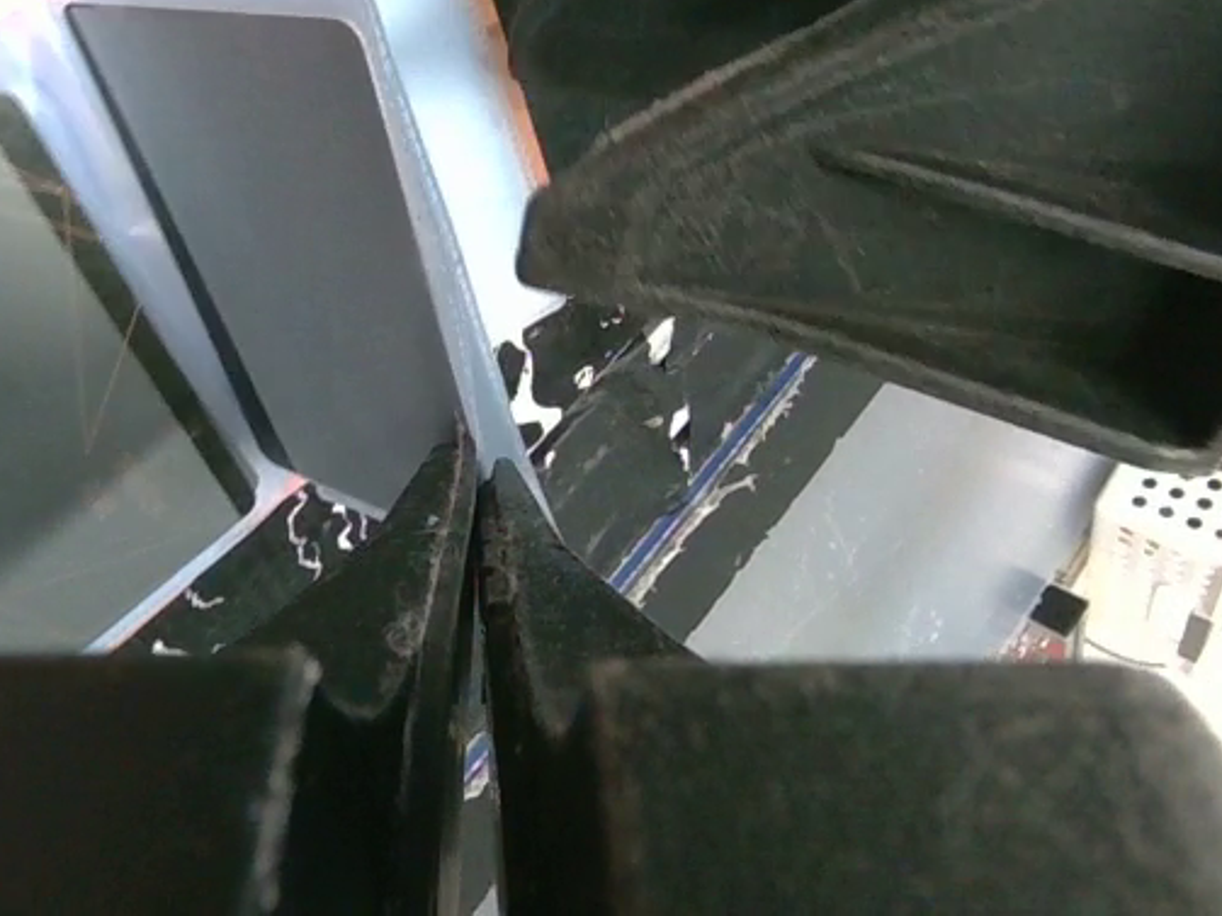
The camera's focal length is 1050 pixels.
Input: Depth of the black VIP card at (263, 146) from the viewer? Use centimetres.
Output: roughly 13.2 cm
